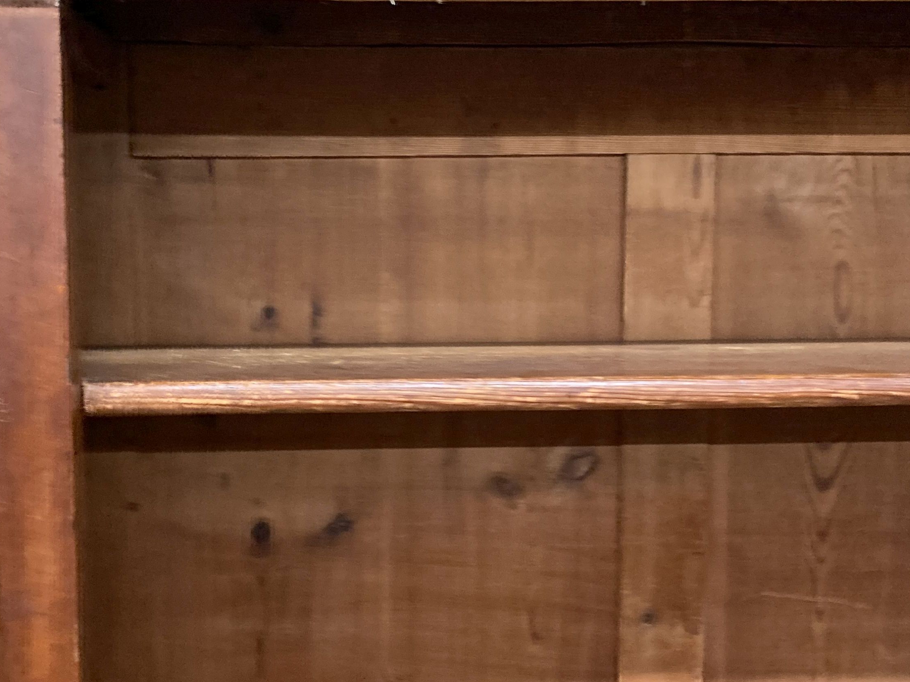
The photo places the back panel plank near (346, 250) at a depth of 1.4 m.
The depth of the surface at (902, 74) is 1.4 m.
The photo places the surface at (463, 434) at a depth of 1.5 m.
From the lens, the surface at (818, 601) is about 1.5 m away.
The camera is separated from the surface at (508, 451) by 1.5 m.
Straight-line distance, the surface at (818, 601) to the back panel plank near (346, 250): 0.5 m.
